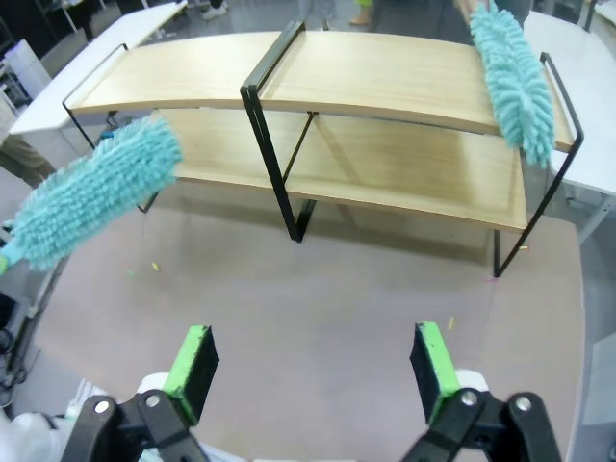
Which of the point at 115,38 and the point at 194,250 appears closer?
the point at 194,250

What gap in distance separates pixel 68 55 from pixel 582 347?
643.4cm

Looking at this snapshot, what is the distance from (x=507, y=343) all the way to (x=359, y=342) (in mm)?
271

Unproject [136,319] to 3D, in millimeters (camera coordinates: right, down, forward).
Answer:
(-365, 175, 660)

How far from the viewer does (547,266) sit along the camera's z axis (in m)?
0.583

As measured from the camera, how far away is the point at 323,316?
614mm

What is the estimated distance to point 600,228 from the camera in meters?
1.338

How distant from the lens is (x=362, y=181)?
549mm

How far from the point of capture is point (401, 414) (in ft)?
1.654

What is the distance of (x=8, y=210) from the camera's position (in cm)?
241.0

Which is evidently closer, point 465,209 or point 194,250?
point 465,209

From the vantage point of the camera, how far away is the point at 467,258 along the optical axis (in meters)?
0.624

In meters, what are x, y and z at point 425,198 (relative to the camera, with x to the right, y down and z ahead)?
(0.181, -0.059, 0.514)

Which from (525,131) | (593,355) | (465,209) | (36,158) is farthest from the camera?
(36,158)

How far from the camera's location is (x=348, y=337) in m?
0.586

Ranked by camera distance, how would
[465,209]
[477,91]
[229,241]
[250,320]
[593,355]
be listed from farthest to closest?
[593,355]
[229,241]
[250,320]
[465,209]
[477,91]

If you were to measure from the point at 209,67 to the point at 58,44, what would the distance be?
659.4 centimetres

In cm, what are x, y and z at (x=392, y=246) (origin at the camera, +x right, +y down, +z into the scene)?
(16.3, 2.0, 66.2)

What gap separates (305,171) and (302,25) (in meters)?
0.248

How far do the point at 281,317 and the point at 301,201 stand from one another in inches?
10.23

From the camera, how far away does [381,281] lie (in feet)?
2.064

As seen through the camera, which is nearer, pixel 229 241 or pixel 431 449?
pixel 431 449

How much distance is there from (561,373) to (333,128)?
0.629 metres
